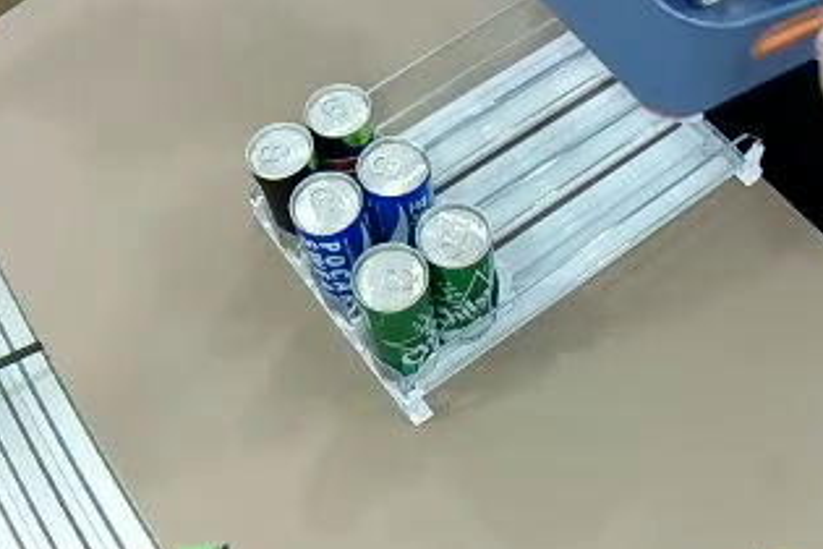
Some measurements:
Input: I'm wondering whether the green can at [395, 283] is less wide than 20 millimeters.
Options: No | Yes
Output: No
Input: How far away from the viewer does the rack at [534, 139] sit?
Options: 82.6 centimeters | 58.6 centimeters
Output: 82.6 centimeters
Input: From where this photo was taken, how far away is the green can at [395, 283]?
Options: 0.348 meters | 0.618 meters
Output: 0.618 meters
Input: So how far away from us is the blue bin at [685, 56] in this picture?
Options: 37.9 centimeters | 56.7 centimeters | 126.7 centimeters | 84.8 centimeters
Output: 56.7 centimeters
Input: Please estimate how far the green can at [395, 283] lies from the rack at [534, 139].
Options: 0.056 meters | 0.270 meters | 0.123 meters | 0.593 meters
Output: 0.270 meters
